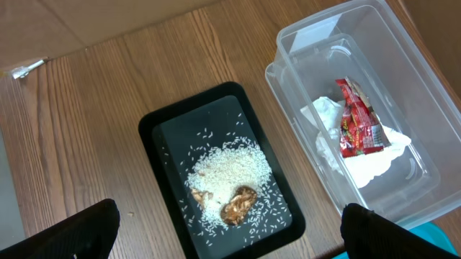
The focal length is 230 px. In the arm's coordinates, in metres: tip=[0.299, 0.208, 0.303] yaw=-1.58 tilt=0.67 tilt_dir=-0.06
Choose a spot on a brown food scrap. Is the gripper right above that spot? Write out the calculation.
Brown food scrap: pixel (234, 211)
Where the gripper would land: (222, 189)
Offset right in the image ≈ 0.020 m
Offset up in the image ≈ -0.035 m
Image right, in the arm's axes = (cos(yaw), sin(yaw)) = (cos(-1.58), sin(-1.58)) = (-0.009, -1.000)
Image up, in the arm's axes = (-sin(yaw), cos(yaw)) = (1.000, -0.009)
Move = offset right × image right + offset up × image up = 0.020 × (-0.009, -1.000) + (-0.035) × (1.000, -0.009) = (-0.035, -0.020) m
Goal = tip + move = (0.299, 0.208) + (-0.035, -0.020) = (0.264, 0.188) m
Length of the move = √((-0.035)² + (-0.020)²) = 0.040 m
Lined up (within 0.02 m)? 0.040 ≥ 0.02, so no
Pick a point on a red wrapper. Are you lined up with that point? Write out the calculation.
Red wrapper: pixel (364, 139)
Where the gripper would land: (222, 189)
Offset right in the image ≈ 0.216 m
Offset up in the image ≈ 0.078 m
Image right, in the arm's axes = (cos(yaw), sin(yaw)) = (cos(-1.58), sin(-1.58)) = (-0.009, -1.000)
Image up, in the arm's axes = (-sin(yaw), cos(yaw)) = (1.000, -0.009)
Move = offset right × image right + offset up × image up = 0.216 × (-0.009, -1.000) + 0.078 × (1.000, -0.009) = (0.076, -0.217) m
Goal = tip + move = (0.299, 0.208) + (0.076, -0.217) = (0.375, -0.009) m
Length of the move = √(0.076² + (-0.217)²) = 0.230 m
Lined up (within 0.02 m)? 0.230 ≥ 0.02, so no
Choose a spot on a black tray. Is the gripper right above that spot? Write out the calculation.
Black tray: pixel (212, 111)
Where the gripper would land: (222, 189)
Offset right in the image ≈ -0.021 m
Offset up in the image ≈ 0.137 m
Image right, in the arm's axes = (cos(yaw), sin(yaw)) = (cos(-1.58), sin(-1.58)) = (-0.009, -1.000)
Image up, in the arm's axes = (-sin(yaw), cos(yaw)) = (1.000, -0.009)
Move = offset right × image right + offset up × image up = -0.021 × (-0.009, -1.000) + 0.137 × (1.000, -0.009) = (0.137, 0.020) m
Goal = tip + move = (0.299, 0.208) + (0.137, 0.020) = (0.436, 0.228) m
Length of the move = √(0.137² + 0.020²) = 0.138 m
Lined up (within 0.02 m)? 0.138 ≥ 0.02, so no
